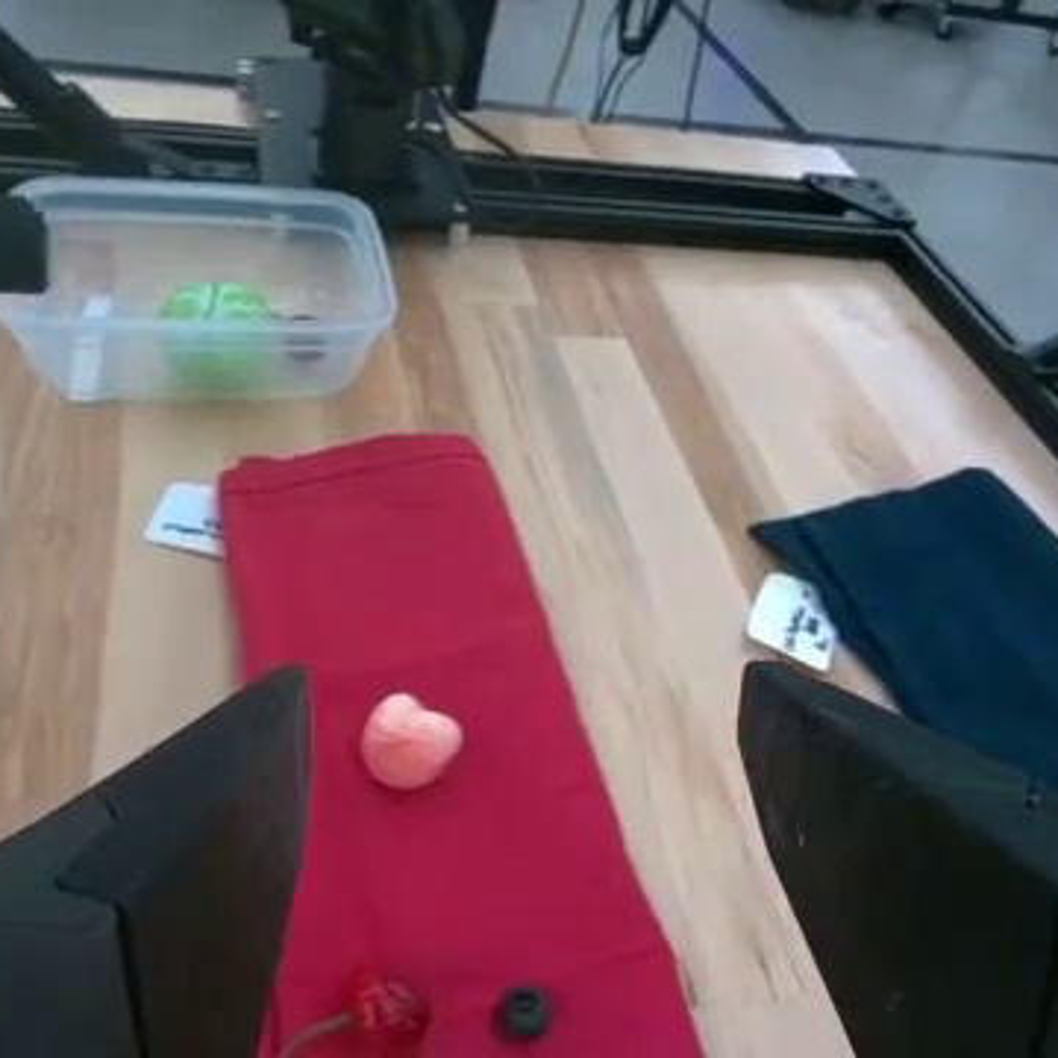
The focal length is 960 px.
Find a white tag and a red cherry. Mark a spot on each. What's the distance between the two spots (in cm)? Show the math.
White tag: at (792, 627), depth ~ 40.1 cm
Red cherry: at (386, 1000), depth ~ 25.3 cm
Difference in the image plane ~ 18.4 cm
Depth difference = 40.1 - 25.3 = 14.8 cm
Straight-line distance = sqrt(difference in the image plane**2 + depth difference**2) = sqrt(18.4**2 + 14.8**2) = 23.6 cm
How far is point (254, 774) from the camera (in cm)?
8.0
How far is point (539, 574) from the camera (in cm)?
40.2
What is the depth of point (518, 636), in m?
0.363
